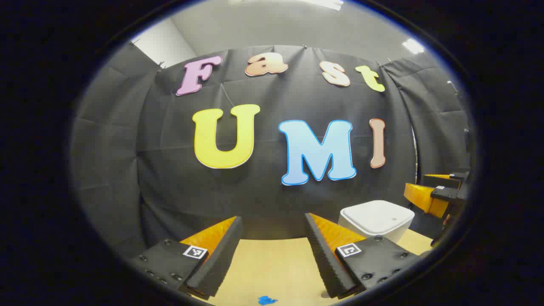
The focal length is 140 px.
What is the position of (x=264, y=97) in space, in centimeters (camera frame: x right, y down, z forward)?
(-3.6, -33.5, 61.0)

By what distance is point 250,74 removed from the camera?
0.600 metres

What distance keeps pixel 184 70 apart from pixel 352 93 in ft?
3.480

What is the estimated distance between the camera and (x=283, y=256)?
45.9 centimetres

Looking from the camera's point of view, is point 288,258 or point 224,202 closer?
point 288,258

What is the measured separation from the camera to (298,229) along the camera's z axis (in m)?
0.597

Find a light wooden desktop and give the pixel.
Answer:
[272,264]

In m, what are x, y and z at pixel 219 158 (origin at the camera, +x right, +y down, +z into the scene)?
(-0.243, 0.009, 0.592)

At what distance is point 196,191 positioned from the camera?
58.9 cm

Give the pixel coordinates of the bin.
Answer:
[376,221]

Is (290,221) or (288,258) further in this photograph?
(290,221)

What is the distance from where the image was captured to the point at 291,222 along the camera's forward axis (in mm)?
598

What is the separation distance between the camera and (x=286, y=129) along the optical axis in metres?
0.598

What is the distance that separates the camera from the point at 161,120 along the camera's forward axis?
59.3 centimetres

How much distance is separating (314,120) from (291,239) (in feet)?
2.307

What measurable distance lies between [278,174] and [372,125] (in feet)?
1.837

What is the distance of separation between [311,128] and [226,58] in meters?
0.739

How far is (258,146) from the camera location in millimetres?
604
